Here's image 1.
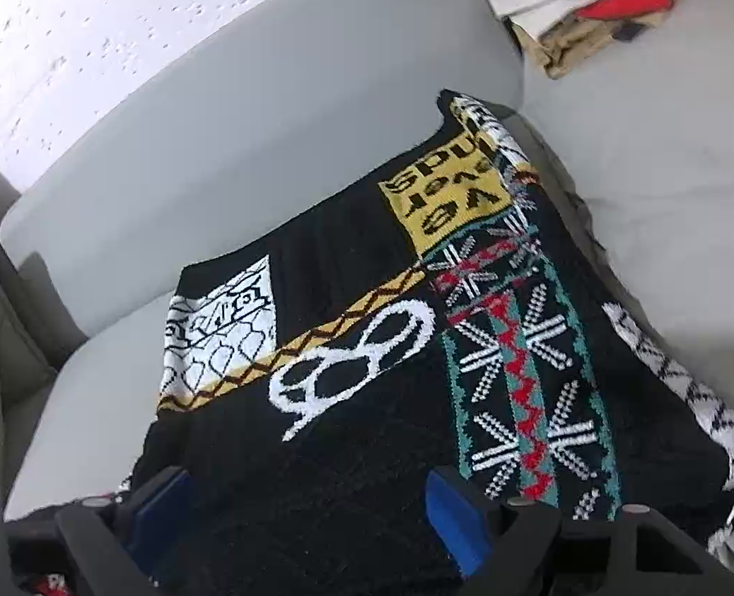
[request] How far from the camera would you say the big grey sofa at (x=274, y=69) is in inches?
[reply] roughly 24.6 in
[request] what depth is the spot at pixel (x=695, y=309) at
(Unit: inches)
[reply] roughly 11.5 in
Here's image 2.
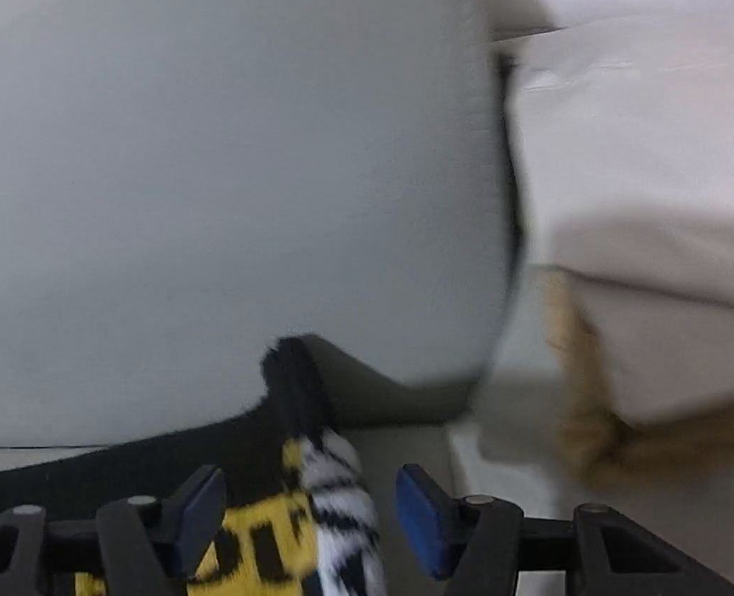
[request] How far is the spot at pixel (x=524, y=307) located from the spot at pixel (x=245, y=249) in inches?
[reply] roughly 5.0 in
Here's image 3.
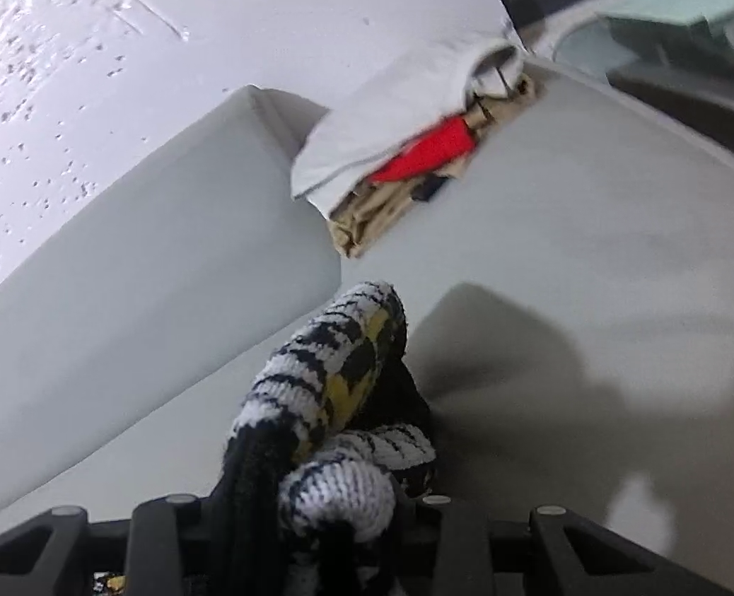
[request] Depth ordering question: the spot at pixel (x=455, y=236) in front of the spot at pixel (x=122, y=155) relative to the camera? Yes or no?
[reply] yes
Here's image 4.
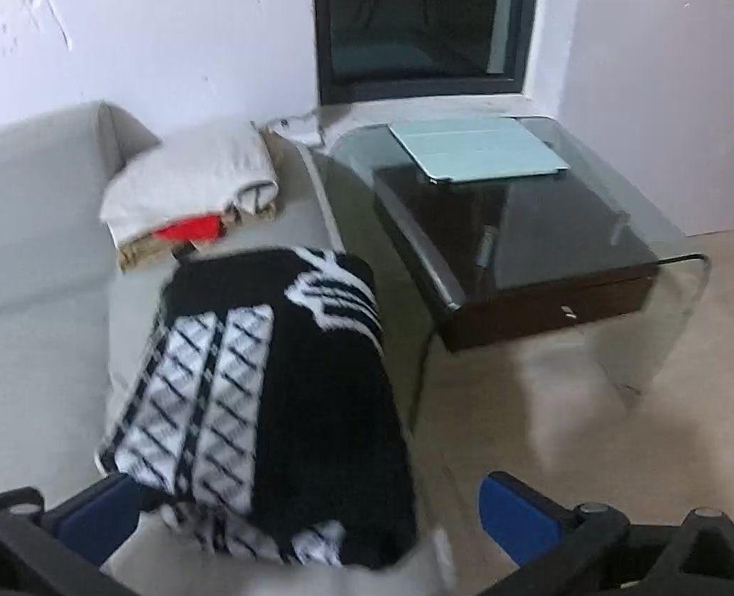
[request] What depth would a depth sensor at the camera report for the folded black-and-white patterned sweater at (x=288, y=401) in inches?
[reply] roughly 15.6 in
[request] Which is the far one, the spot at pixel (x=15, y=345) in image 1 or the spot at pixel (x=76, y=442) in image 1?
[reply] the spot at pixel (x=15, y=345) in image 1
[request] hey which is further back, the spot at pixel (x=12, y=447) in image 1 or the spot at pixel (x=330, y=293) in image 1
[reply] the spot at pixel (x=12, y=447) in image 1
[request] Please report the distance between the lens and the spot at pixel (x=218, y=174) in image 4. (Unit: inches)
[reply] roughly 25.5 in
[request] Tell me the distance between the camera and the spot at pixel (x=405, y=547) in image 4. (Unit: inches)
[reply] roughly 14.2 in
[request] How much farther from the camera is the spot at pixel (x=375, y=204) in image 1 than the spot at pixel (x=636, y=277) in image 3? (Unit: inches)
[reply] 12.0 in
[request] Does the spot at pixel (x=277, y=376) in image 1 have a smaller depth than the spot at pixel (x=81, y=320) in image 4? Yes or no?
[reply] yes
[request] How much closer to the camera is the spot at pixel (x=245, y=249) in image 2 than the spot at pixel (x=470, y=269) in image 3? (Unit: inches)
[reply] 5.2 in
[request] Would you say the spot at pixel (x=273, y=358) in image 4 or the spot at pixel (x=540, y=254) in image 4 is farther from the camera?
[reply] the spot at pixel (x=540, y=254) in image 4
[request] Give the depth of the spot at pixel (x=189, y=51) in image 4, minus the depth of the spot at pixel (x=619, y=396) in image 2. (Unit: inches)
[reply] 23.9 in
